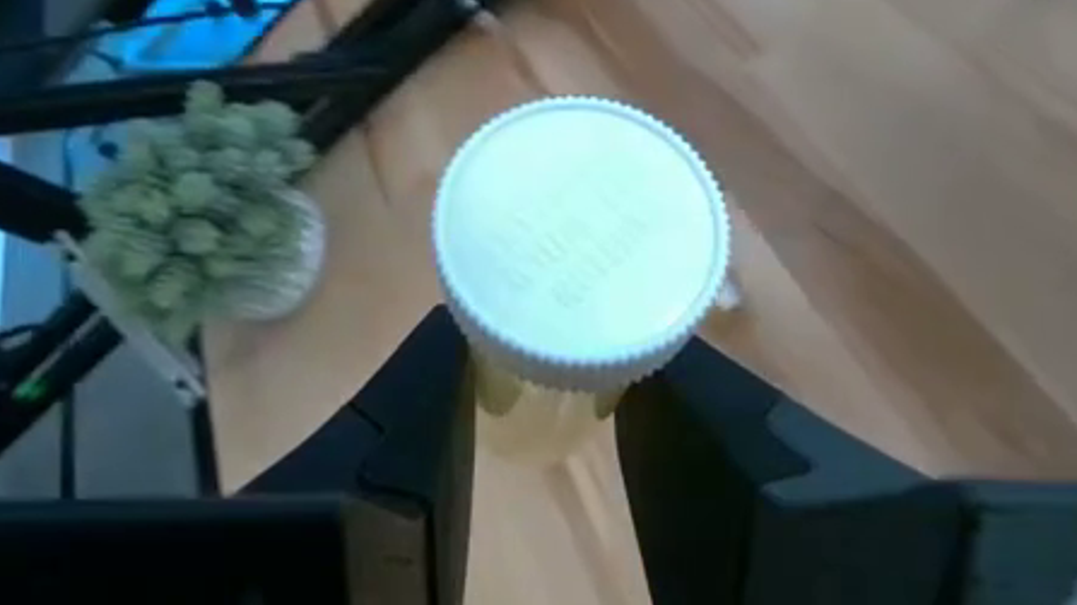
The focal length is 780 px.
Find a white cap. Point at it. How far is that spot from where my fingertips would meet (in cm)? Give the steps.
Where the fingertips would meet: at (546, 333), depth ~ 10.9 cm
White cap: at (581, 215), depth ~ 6.9 cm
Forward = object depth - fingertip depth = 6.9 - 10.9 = -4.0 cm
Right of the fingertips ~ -0.1 cm
Down from the fingertips ~ -1.7 cm
Straight-line distance = sqrt(forward**2 + right**2 + down**2) = sqrt((-4.0)**2 + (-0.1)**2 + (-1.7)**2) = 4.3 cm
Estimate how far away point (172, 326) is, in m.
0.452
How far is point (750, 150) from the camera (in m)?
0.366
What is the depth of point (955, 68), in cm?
32.5
